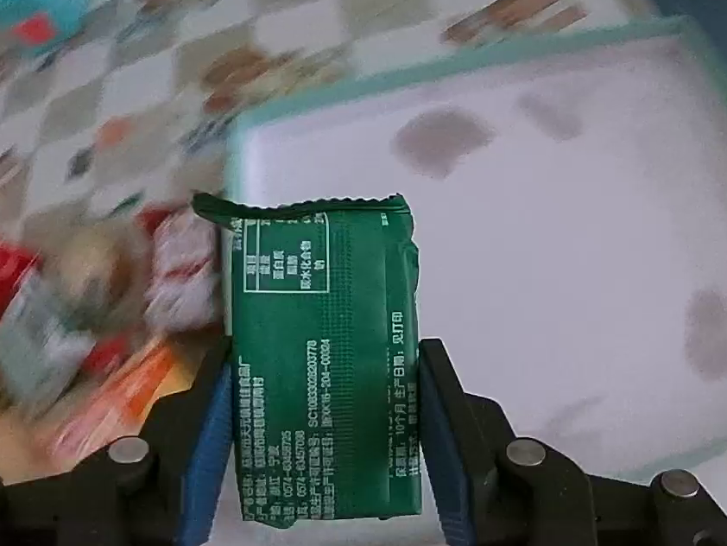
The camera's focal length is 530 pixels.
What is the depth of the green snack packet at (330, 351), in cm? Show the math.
Physical span ≈ 3.7 cm
Edge pixels: (236, 361), (416, 343)
Span in the image = √((416 − 236)² + (361 − 343)²) = 181 px
Depth = focal length × physical span / span in the image = 530 × 3.7 / 181 = 10.8 cm
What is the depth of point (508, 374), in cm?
22.2
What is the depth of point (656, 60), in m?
0.278
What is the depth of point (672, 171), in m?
0.244
